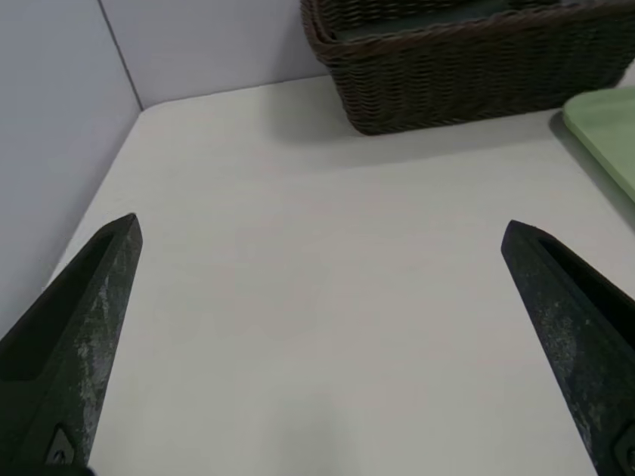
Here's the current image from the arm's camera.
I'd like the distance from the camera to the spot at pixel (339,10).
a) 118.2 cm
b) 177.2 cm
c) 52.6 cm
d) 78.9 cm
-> c
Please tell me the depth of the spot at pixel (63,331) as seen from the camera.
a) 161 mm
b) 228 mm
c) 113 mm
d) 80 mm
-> d
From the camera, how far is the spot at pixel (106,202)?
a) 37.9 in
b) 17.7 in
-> b
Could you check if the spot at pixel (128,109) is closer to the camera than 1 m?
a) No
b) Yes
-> b
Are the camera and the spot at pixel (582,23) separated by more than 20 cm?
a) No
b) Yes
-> b
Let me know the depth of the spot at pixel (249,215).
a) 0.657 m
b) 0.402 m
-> b
